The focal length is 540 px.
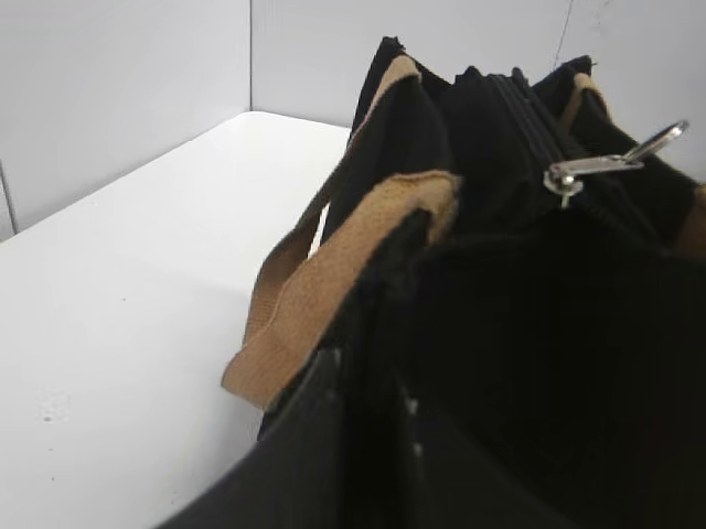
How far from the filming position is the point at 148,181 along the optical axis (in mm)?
549

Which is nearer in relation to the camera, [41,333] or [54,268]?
[41,333]

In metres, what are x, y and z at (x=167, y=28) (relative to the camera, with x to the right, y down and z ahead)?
(-0.190, -0.223, 0.558)

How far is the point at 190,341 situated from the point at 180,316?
0.03m

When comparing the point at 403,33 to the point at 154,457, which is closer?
the point at 154,457

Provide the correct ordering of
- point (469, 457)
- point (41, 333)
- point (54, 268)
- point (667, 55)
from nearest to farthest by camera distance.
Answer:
point (469, 457) < point (41, 333) < point (54, 268) < point (667, 55)

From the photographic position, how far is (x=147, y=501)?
0.813 feet

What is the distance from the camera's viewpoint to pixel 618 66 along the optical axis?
2.019ft

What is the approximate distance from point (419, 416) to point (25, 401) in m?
0.28

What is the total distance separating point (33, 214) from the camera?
452mm

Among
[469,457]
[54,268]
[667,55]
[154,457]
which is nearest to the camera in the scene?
[469,457]

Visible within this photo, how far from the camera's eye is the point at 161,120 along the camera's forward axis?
58.5 cm

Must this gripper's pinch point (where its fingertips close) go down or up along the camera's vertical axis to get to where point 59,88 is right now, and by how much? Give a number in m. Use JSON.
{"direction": "up", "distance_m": 0.160}

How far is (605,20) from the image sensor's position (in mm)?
598

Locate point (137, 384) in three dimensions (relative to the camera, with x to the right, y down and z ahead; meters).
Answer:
(-0.123, 0.078, 0.311)

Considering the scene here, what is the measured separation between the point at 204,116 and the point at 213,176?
13.0 cm

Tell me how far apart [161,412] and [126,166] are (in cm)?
33.2

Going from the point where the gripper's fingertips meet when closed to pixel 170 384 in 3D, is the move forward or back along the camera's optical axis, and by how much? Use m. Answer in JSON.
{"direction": "forward", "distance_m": 0.193}

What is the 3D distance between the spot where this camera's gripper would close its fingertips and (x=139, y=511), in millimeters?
178

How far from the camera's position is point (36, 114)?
43.1 cm

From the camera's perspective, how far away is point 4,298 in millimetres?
367

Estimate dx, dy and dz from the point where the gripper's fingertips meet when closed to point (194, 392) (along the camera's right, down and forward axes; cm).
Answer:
(-9.2, 5.1, 18.8)

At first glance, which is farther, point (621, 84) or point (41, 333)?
point (621, 84)

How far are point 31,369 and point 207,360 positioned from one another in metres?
0.10

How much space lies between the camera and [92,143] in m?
0.50

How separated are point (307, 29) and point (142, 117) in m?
0.26

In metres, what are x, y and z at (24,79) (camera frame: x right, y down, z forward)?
(-0.248, -0.126, 0.413)
